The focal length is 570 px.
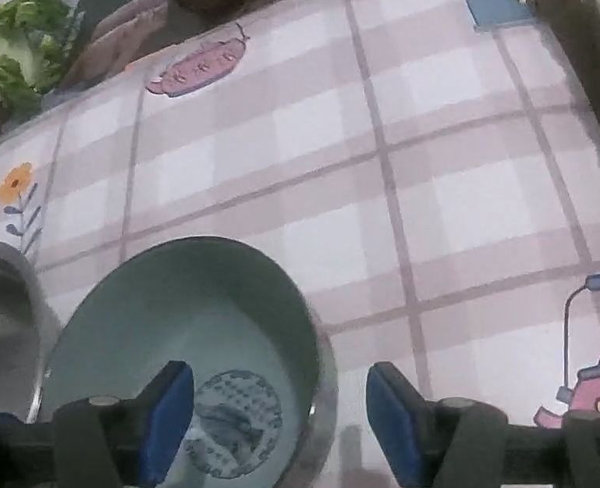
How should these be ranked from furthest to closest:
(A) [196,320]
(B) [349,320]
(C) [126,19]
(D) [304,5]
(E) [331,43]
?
1. (C) [126,19]
2. (D) [304,5]
3. (E) [331,43]
4. (B) [349,320]
5. (A) [196,320]

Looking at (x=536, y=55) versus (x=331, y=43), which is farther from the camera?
(x=331, y=43)

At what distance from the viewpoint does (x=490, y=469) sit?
7.4cm

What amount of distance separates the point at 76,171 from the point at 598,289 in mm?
315

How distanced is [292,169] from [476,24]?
127mm

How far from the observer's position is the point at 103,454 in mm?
76

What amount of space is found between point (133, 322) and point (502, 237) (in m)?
0.147

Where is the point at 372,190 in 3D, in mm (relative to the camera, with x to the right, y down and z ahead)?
(33, -24, 263)

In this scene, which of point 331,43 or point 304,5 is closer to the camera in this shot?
point 331,43

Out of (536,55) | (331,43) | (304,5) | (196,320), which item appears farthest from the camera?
(304,5)

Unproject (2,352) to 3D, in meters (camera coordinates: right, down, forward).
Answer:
(-0.169, 0.063, 0.299)

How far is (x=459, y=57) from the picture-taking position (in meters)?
0.281

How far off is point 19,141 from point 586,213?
40.7 centimetres

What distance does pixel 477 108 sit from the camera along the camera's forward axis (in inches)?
10.29

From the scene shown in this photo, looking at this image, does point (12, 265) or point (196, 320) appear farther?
point (12, 265)

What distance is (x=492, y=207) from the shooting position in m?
0.234

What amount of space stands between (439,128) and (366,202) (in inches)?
1.98

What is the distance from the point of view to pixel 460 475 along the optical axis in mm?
73

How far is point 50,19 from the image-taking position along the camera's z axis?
558 mm

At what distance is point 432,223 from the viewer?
0.793 feet

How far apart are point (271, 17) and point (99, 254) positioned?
0.190 m

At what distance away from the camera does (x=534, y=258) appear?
0.217 m

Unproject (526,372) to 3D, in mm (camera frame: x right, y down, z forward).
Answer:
(82, 46, 197)
